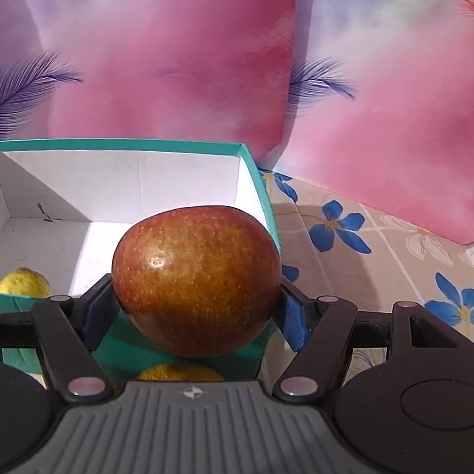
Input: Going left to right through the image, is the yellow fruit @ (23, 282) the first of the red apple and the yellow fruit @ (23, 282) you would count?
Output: yes
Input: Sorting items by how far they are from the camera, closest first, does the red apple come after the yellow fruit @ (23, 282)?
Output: no
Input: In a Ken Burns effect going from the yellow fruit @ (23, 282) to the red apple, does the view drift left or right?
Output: right
